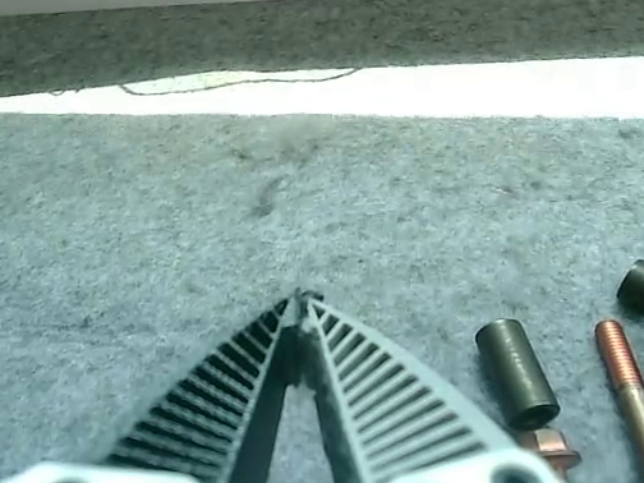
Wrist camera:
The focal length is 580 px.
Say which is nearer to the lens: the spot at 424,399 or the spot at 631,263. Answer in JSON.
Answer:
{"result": "spot at 424,399"}
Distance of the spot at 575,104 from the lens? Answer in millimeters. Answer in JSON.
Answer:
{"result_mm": 313}
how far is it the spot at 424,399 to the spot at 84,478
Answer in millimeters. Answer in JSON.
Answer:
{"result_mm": 49}
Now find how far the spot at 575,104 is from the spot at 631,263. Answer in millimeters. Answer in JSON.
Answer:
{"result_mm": 113}
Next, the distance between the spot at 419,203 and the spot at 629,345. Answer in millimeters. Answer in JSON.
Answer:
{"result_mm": 107}
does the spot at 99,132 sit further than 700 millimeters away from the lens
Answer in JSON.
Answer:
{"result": false}
